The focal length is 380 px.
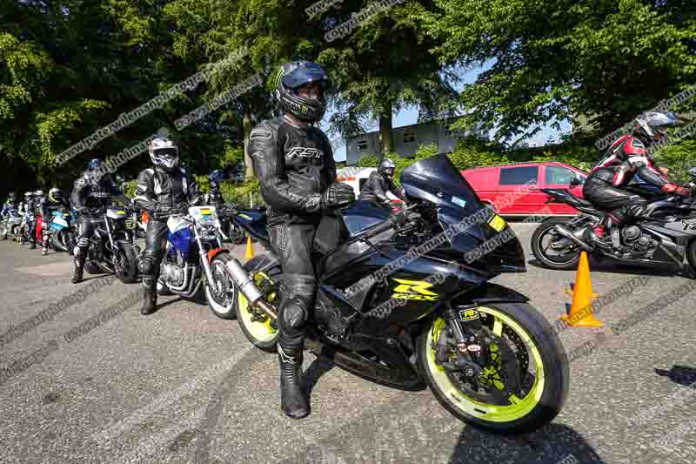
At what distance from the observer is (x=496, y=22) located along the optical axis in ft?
50.9

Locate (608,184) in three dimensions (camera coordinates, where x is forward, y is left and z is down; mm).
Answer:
(5234, -3563, -642)

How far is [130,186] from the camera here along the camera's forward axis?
67.1ft

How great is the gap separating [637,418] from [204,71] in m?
27.2

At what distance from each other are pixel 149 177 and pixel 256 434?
3.54m

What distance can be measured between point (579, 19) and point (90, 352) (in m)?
17.2

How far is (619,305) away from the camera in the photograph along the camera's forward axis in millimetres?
4086

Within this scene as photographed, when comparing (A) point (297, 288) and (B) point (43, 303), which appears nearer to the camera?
(A) point (297, 288)

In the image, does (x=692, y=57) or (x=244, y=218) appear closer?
(x=244, y=218)

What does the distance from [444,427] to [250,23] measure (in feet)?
86.8

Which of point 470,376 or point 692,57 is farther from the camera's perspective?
point 692,57

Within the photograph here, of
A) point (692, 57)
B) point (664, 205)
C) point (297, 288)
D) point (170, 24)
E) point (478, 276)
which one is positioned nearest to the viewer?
point (478, 276)

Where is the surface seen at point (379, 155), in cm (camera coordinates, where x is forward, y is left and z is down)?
(2728, -226, -546)

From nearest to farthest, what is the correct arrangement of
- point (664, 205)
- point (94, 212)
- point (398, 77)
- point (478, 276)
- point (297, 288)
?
point (478, 276) → point (297, 288) → point (664, 205) → point (94, 212) → point (398, 77)

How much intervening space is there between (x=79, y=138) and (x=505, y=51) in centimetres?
2187

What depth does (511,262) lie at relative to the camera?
2.09m

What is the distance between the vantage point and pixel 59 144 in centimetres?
1850

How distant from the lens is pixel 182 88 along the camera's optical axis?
2562cm

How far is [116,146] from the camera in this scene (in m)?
21.7

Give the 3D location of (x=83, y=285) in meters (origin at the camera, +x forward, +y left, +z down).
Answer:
(6.17, 4.27, 0.86)

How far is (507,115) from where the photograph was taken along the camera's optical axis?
17.2m

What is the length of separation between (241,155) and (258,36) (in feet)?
30.1

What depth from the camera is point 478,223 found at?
2.10 m
